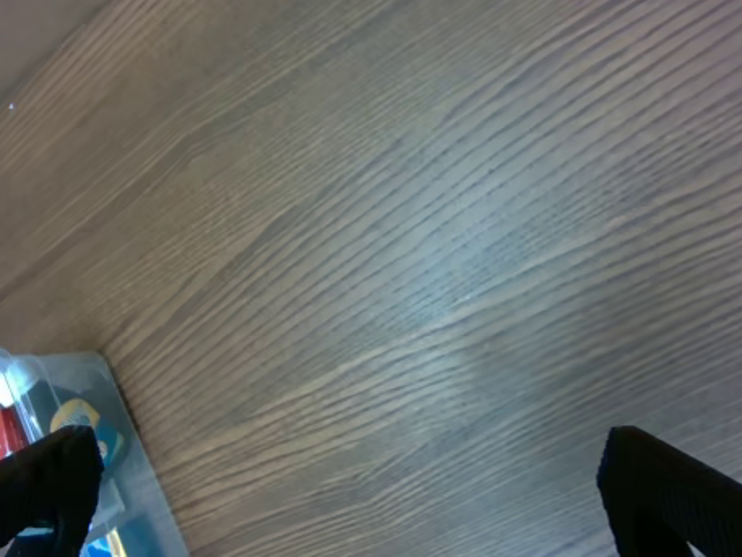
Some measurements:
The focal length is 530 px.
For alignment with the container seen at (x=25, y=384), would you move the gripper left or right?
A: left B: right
A
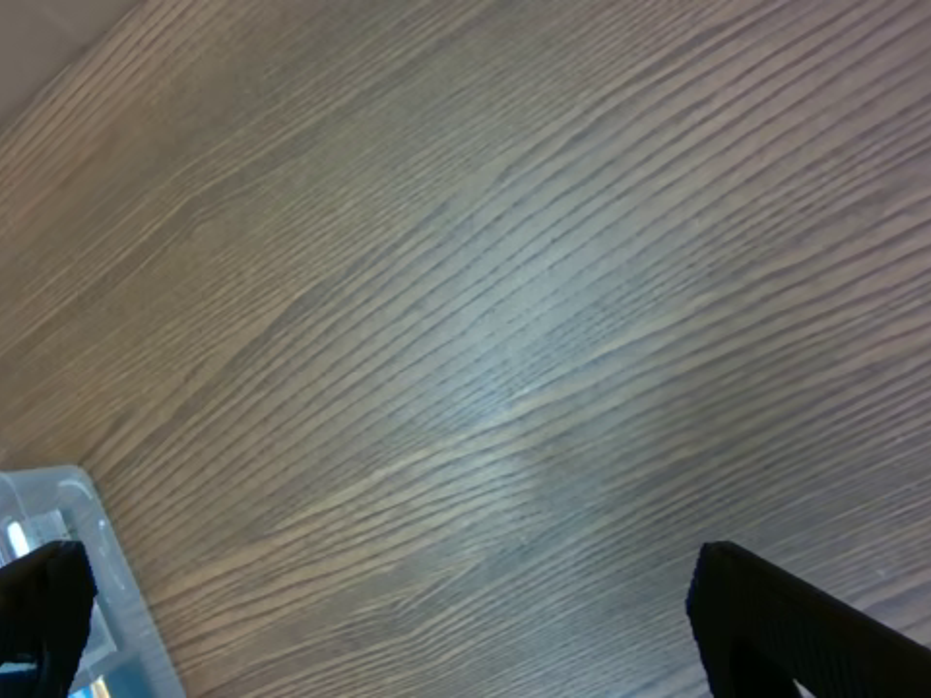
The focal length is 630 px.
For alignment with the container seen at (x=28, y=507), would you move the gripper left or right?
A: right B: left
B
